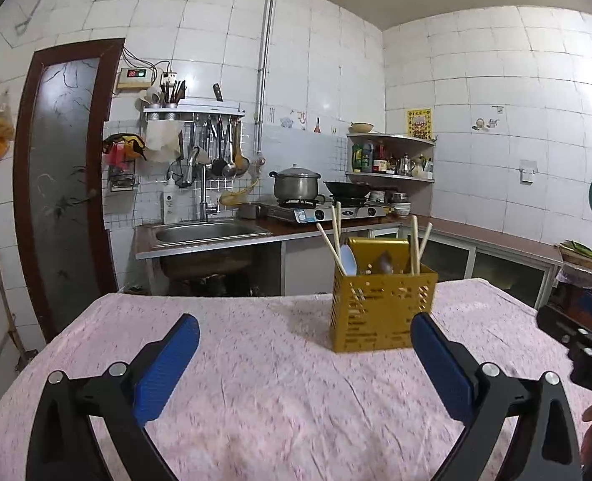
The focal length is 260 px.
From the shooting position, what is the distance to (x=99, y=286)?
1156 mm

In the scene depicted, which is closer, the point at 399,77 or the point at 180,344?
the point at 180,344

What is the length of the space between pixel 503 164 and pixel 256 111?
1783 mm

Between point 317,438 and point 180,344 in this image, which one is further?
point 317,438

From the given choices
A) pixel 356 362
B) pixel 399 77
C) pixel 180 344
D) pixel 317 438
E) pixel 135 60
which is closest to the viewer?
pixel 180 344

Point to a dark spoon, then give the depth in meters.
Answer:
[384, 264], 0.395 meters

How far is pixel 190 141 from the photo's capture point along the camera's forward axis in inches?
50.41

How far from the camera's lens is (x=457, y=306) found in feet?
1.563

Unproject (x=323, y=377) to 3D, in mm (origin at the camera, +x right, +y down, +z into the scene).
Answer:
(36, 183, 309)

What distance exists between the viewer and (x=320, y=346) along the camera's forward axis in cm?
38.3

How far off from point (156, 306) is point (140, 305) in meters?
0.040

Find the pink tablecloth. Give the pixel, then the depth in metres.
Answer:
(270, 395), 0.274 metres

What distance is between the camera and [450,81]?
5.084ft

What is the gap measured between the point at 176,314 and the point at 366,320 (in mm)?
350

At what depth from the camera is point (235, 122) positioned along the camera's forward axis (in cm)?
136.1

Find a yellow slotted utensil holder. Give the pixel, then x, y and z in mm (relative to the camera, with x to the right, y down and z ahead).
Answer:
[382,311], at (125, 104, 349)

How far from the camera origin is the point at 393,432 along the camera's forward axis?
0.209m

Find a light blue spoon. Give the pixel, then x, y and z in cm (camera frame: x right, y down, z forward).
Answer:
[348, 259], at (8.2, 3.0, 39.5)

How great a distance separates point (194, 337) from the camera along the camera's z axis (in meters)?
0.104

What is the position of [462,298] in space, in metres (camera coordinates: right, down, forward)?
(0.403, 0.140, 0.519)

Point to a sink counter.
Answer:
(207, 232)

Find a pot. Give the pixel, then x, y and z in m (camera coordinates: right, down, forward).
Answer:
(297, 184), at (0.009, -0.293, 1.329)

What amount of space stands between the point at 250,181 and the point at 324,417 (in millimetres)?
1471
